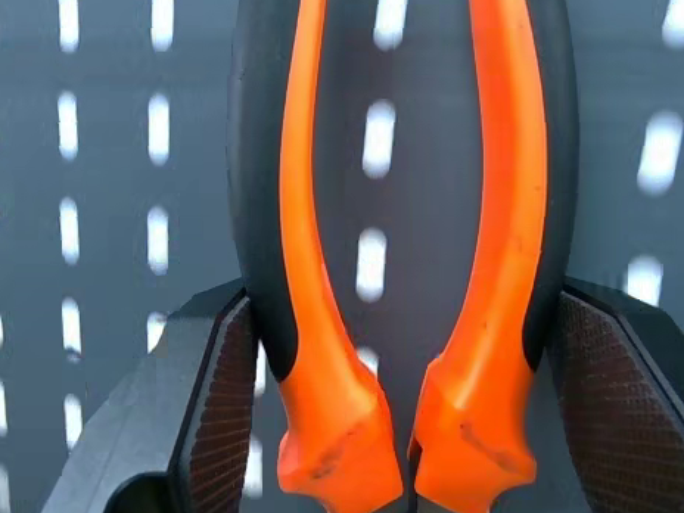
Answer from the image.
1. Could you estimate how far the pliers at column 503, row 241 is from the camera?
0.084 m
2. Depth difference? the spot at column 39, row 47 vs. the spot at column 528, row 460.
0.035 m
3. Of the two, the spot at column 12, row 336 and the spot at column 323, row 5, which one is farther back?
the spot at column 12, row 336
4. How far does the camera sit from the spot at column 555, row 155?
0.082 m
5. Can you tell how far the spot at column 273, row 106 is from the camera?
0.079 m
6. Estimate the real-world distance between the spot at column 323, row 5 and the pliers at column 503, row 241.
0.042 m
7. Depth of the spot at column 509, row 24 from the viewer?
0.080 m
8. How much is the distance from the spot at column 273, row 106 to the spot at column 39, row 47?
0.076 m
